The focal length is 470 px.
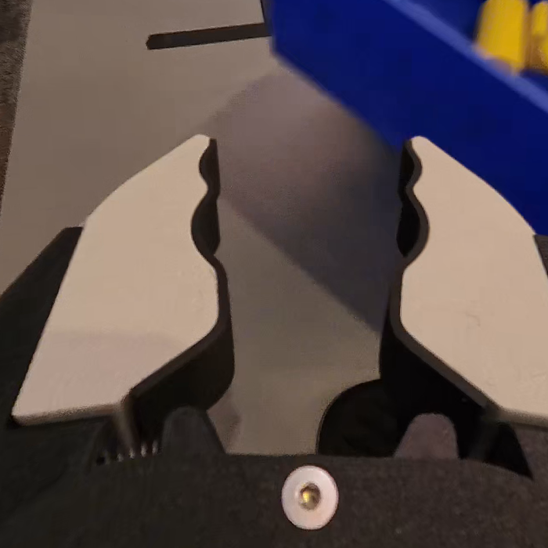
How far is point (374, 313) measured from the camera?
40.0 centimetres

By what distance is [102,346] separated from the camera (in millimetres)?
75

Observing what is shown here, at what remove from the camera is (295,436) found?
37.8 cm

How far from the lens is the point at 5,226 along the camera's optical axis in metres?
0.440

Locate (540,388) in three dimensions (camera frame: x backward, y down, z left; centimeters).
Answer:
(-6.7, 1.5, -3.7)

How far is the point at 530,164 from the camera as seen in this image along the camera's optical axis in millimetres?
192

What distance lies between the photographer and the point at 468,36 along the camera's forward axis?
0.293 m

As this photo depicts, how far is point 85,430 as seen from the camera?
6.7cm

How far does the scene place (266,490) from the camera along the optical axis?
0.057 m

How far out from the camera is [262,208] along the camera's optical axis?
0.434 m
